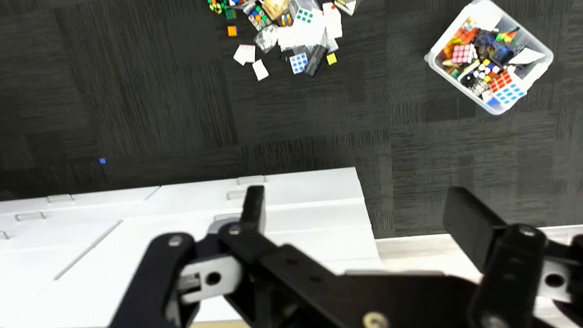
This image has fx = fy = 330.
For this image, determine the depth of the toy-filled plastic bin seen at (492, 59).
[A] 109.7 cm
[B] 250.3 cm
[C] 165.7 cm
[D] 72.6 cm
A
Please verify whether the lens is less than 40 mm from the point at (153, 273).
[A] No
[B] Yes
A
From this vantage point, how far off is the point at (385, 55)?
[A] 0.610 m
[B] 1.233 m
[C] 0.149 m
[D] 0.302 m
B
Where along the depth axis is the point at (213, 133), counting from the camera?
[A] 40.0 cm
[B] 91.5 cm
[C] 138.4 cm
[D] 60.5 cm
C
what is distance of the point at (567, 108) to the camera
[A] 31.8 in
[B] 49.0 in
B
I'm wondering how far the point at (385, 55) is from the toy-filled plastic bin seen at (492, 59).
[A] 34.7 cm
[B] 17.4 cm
A
